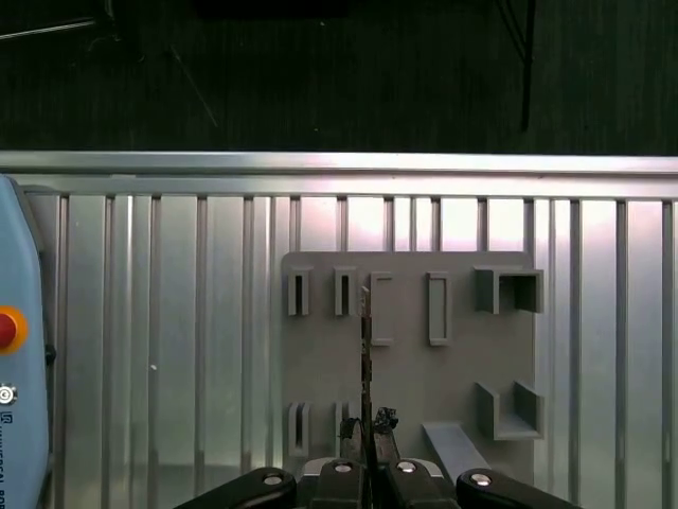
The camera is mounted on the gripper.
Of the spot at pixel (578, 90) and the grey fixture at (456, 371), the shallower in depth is the grey fixture at (456, 371).
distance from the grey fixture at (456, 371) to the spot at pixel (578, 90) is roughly 1.133 m
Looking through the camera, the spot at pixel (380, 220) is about 0.355 m away.
